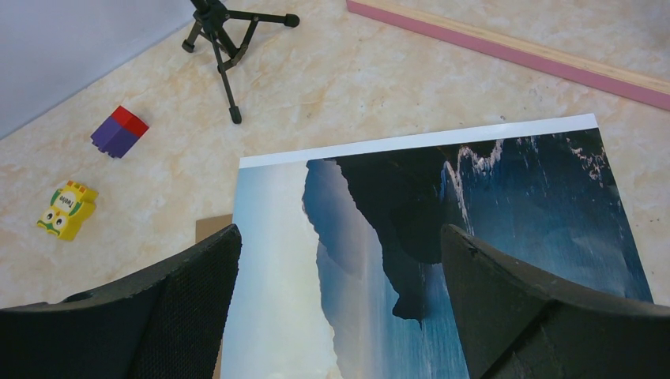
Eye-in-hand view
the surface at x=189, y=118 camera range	46.3 cm
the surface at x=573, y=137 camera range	34.7 cm
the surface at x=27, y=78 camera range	50.2 cm
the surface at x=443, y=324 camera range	31.5 cm
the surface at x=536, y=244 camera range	32.0 cm
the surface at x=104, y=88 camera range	51.7 cm
